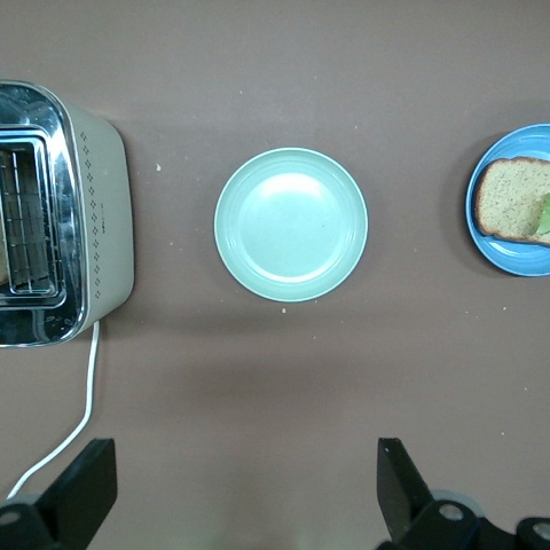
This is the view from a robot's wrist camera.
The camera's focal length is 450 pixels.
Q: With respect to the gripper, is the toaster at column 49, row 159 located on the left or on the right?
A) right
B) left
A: B
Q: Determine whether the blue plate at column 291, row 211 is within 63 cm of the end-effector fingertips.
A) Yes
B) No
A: A
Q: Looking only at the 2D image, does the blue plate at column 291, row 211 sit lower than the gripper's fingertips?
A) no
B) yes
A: A
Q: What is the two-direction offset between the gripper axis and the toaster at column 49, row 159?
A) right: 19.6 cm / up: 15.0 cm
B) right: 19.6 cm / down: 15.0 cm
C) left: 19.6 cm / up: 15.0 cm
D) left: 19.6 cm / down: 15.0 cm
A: C
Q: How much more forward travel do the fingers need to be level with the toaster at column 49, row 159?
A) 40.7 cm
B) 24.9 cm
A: B
